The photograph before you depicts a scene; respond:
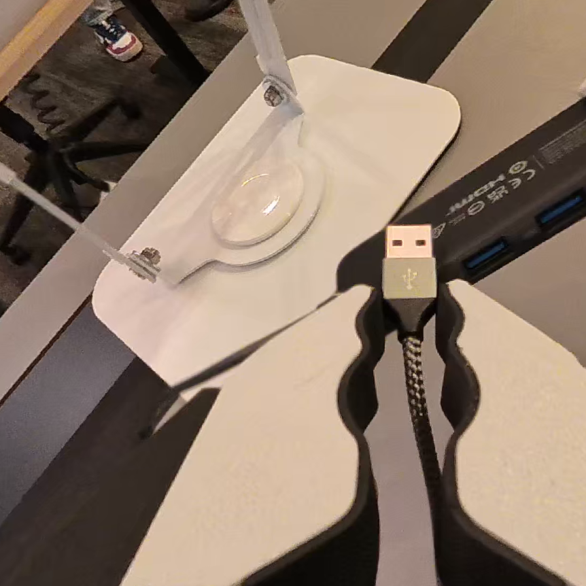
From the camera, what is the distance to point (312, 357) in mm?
101

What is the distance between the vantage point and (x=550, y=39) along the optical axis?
29.9 cm

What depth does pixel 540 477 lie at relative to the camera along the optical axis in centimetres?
6.9

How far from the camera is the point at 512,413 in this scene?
0.264 feet

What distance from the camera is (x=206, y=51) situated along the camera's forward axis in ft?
7.153

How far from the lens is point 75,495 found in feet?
1.048

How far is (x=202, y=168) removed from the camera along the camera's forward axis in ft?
1.299

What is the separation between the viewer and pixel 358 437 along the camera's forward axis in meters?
0.082

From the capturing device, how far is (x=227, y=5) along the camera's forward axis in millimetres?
2265
